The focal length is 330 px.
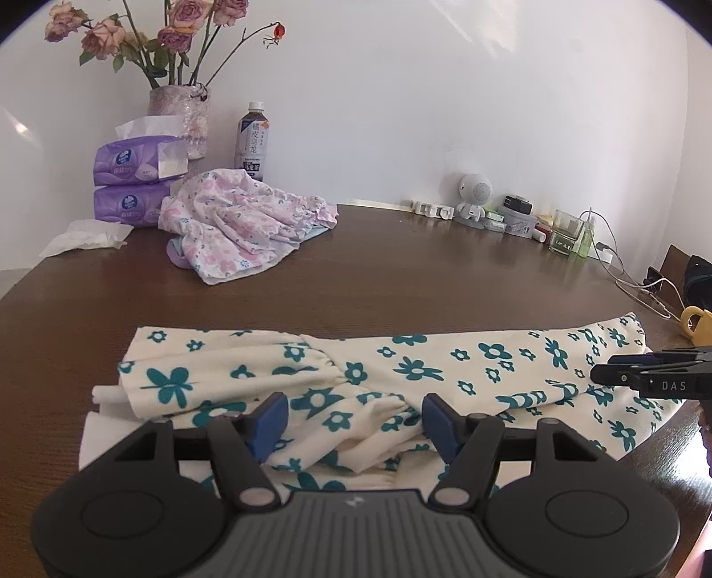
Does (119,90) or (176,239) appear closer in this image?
(176,239)

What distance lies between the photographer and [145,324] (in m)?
0.230

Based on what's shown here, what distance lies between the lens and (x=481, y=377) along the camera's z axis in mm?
209

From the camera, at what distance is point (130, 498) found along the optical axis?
5.0cm

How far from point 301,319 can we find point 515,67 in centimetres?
89.0

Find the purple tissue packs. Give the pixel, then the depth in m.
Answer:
(129, 178), 0.367 m

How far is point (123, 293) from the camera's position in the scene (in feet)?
0.861

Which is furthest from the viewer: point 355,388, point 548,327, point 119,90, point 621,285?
point 621,285

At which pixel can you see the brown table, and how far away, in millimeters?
(401, 276), 389 millimeters

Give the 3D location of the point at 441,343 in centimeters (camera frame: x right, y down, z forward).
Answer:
(6.6, 1.6, 24.8)

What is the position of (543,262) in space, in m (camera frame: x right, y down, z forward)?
(0.390, -0.125, 0.604)

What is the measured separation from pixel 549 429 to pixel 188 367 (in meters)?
0.165

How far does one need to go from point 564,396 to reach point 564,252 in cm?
70.8

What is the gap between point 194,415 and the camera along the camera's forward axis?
0.463 feet

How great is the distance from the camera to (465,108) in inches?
25.98

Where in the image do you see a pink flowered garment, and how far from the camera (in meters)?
(240, 227), 0.376 meters

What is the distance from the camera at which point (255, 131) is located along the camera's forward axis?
536mm

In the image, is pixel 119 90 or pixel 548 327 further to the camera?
pixel 119 90

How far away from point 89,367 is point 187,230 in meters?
0.223

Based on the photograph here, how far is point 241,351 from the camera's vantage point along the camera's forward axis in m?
0.178
